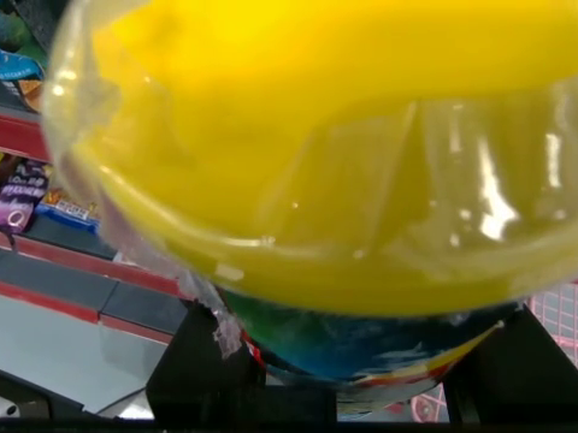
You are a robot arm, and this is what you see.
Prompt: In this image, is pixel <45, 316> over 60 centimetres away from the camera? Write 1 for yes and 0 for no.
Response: 1

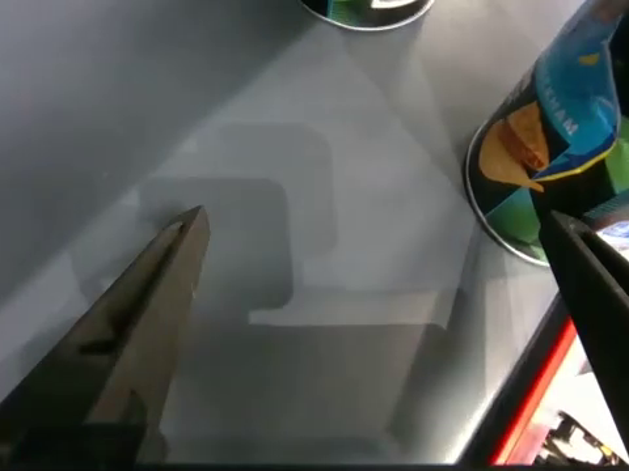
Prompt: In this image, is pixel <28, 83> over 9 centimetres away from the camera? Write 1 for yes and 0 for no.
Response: 1

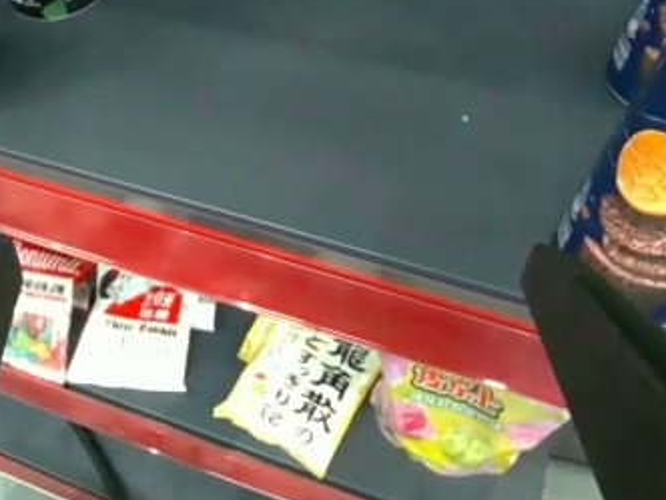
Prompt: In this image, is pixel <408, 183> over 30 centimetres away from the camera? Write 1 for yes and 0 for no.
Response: 1

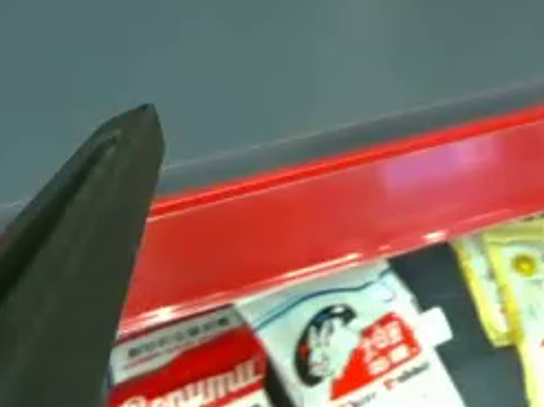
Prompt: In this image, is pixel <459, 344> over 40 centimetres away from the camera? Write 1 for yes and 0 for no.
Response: 1

